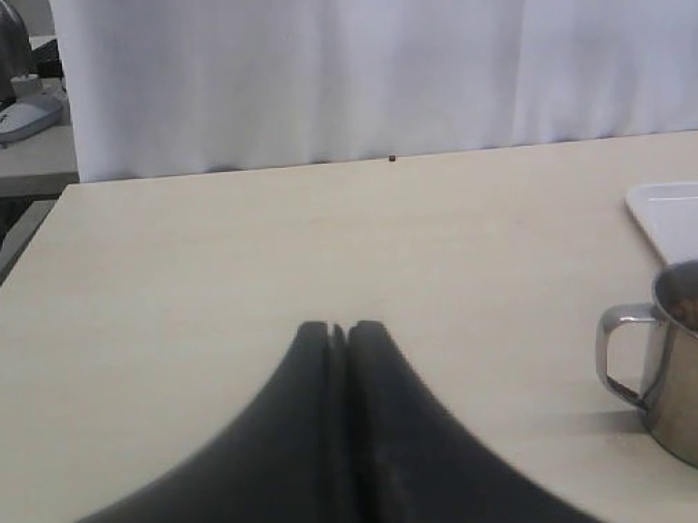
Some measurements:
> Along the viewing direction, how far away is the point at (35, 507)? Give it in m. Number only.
0.350
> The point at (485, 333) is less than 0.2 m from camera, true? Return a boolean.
false
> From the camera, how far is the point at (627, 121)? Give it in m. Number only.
0.681
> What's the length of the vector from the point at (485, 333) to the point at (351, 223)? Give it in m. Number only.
0.176
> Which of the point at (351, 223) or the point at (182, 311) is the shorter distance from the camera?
point at (182, 311)
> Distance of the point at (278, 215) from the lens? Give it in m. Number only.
0.592
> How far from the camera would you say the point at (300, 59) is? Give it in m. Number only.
0.612
